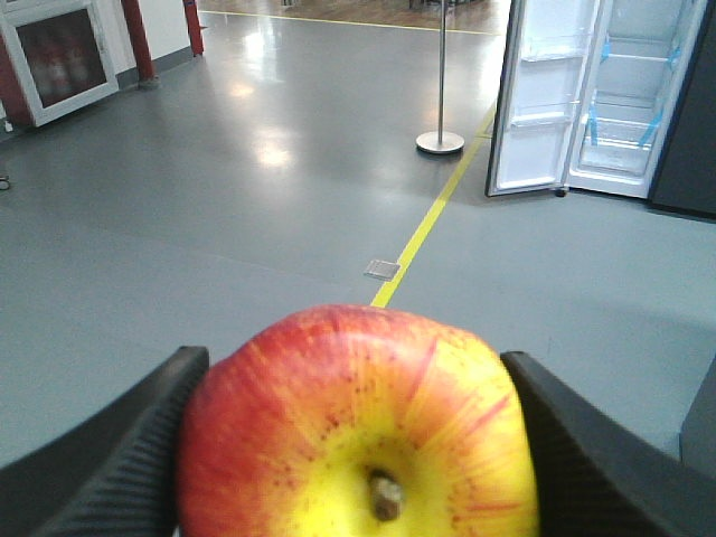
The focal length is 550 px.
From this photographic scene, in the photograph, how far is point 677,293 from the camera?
1.993 m

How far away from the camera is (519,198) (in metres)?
2.597

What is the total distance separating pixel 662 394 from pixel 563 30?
1.382m

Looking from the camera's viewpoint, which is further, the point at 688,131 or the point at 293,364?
the point at 688,131

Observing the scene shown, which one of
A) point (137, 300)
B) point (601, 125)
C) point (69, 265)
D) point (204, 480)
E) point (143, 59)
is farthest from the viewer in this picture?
point (143, 59)

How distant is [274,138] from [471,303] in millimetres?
1824

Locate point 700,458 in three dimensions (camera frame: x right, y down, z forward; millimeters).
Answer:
(794, 474, 1283)

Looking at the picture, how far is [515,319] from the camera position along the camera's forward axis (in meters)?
1.895

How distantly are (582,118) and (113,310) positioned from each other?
204.2 centimetres

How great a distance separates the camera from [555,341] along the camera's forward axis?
1.803m

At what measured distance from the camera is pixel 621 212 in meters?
2.476

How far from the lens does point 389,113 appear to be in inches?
141.70

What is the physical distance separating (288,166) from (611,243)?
1.624 meters

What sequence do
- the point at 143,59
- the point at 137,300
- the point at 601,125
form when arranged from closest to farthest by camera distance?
the point at 137,300 → the point at 601,125 → the point at 143,59

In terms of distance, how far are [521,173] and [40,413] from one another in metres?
2.036

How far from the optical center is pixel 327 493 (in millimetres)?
94

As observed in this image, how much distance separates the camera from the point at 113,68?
148.04 inches

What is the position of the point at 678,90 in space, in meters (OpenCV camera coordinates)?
(1.294, -0.648, 2.237)

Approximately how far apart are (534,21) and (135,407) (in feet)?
7.614

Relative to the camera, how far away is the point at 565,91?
90.49 inches

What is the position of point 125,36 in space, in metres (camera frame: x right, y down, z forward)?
(-1.576, -1.488, 3.868)

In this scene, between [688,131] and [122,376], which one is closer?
[122,376]

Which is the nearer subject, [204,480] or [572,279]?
[204,480]
